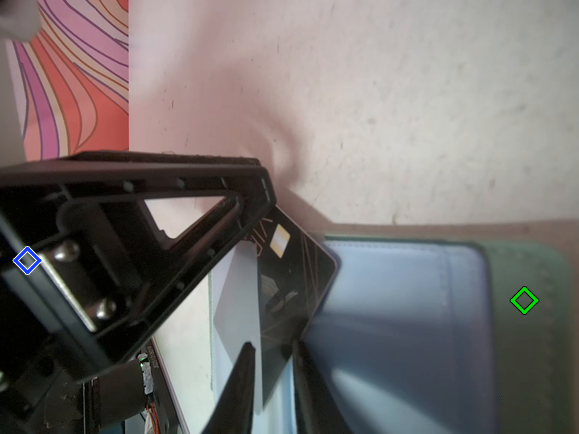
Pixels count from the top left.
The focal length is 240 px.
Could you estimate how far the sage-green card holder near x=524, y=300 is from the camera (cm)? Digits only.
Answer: 6
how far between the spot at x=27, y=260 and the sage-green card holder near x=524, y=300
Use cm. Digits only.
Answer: 12
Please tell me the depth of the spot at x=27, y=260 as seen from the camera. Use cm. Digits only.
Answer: 6
